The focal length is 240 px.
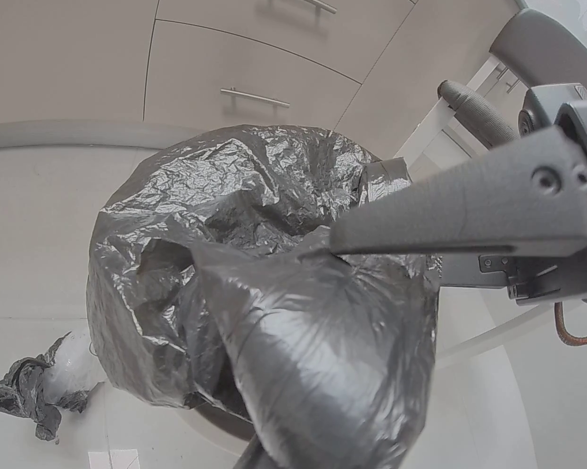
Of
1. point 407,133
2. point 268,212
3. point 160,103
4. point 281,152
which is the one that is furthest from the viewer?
point 407,133

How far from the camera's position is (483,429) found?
1.506 feet

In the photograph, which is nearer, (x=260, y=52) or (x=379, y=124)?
(x=260, y=52)

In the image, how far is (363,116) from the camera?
24.03 inches

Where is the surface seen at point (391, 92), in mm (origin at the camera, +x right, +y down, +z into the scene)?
(243, -367, 563)

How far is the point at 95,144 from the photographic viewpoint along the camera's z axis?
527 mm

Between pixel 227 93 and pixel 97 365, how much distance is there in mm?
537

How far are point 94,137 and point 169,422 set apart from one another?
0.666m

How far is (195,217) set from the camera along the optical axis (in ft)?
0.383

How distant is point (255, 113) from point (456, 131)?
431 mm

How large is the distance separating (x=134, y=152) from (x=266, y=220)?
610 millimetres

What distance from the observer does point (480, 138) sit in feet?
0.780

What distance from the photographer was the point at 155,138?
1.883 feet

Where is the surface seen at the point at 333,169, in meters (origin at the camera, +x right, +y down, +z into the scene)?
(0.032, -0.054, 0.200)

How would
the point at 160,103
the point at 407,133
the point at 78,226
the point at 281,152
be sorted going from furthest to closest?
the point at 407,133 > the point at 160,103 > the point at 78,226 > the point at 281,152

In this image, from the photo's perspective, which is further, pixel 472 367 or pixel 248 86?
pixel 472 367

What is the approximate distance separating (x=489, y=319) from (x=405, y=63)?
1000mm

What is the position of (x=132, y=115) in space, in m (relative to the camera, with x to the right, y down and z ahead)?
(-0.348, -0.274, 0.460)

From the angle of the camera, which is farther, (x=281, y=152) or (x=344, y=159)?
(x=344, y=159)

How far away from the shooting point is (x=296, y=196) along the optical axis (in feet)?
0.533

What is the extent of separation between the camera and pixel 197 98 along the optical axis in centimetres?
48.3

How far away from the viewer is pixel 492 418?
0.497 m

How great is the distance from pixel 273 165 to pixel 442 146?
9.52 inches
